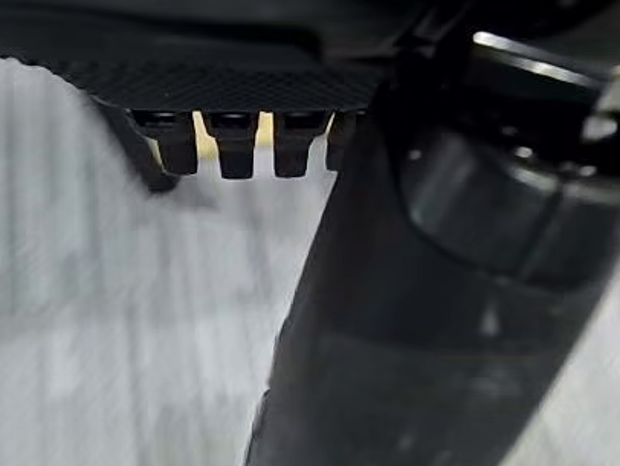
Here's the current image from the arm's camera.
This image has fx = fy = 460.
Of the spot at pixel <336, 61> and the spot at pixel <238, 350>, which sits deeper in the scene? The spot at pixel <238, 350>
Pick the nearer of the spot at pixel <539, 300> and the spot at pixel <118, 288>. The spot at pixel <539, 300>
What's the camera depth reading for the spot at pixel <89, 381>? Give it in mm. Roughly is fine. 568 millimeters
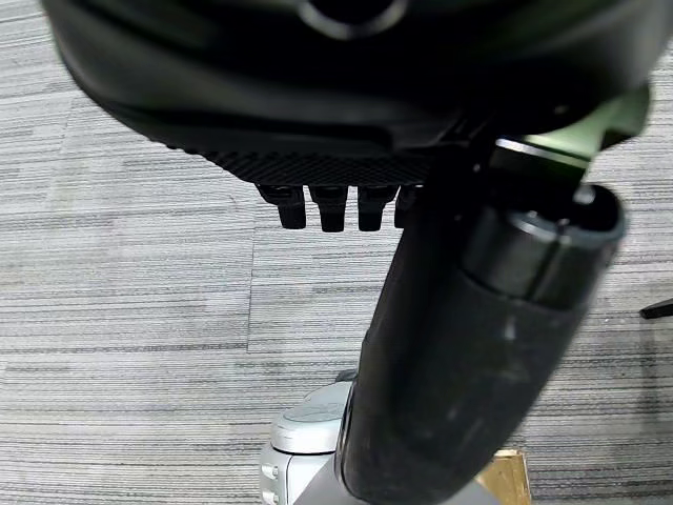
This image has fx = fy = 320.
Of the spot at pixel <409, 324> and the spot at pixel <215, 305>, which sits deeper in the scene? The spot at pixel <215, 305>
Pick the nearer of the spot at pixel <120, 240> and the spot at pixel <411, 175>. The spot at pixel <411, 175>
What's the camera depth reading for the spot at pixel <230, 395>? Give it in mm. Roughly is fine. 603 millimeters
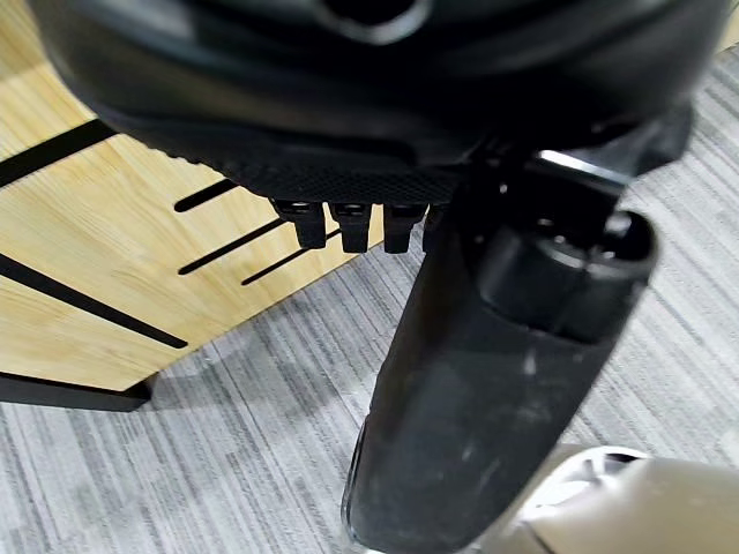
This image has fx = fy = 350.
Of the spot at pixel <704, 281> and the spot at pixel <344, 212>, which sits deeper in the scene? The spot at pixel <704, 281>
Pick the nearer of the spot at pixel <611, 376> and the spot at pixel <482, 315>. The spot at pixel <482, 315>
What's the camera depth reading for the spot at pixel <17, 496>? Give it in mm. Roughly is fine. 571 millimeters
